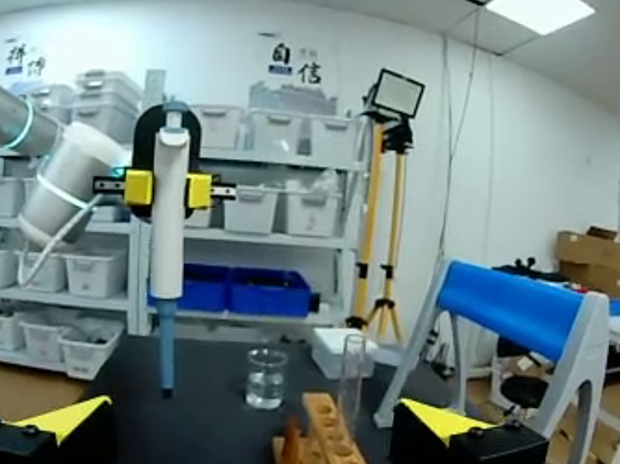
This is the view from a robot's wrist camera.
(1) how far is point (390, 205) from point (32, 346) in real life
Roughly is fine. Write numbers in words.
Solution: Two hundred forty-nine centimetres
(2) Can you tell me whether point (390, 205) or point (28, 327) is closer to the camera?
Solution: Point (28, 327)
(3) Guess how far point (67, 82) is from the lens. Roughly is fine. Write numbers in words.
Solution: Two hundred twenty-three centimetres
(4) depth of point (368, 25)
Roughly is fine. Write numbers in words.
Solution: Two hundred sixty-four centimetres
